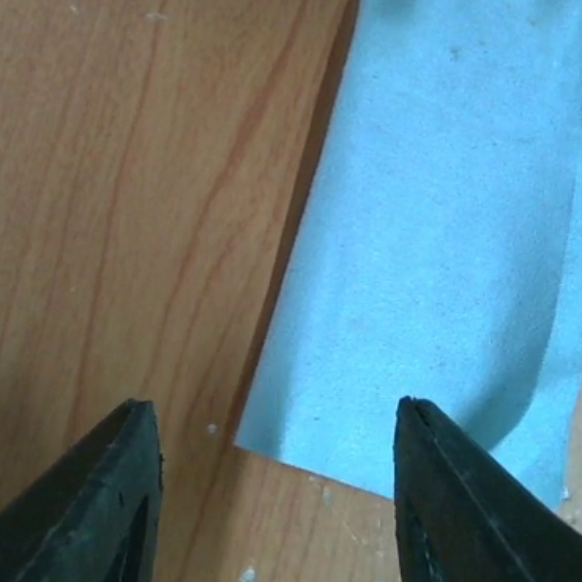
from the fingertips, is the cloth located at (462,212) under 5 cm away
(Y/N) Answer: N
